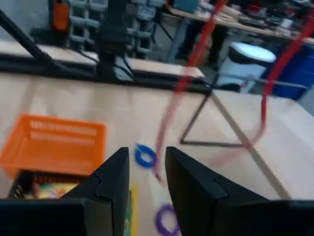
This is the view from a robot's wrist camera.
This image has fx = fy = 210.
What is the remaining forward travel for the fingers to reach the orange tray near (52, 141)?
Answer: Approx. 26 centimetres.
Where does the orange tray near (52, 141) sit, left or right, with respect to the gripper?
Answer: Left.
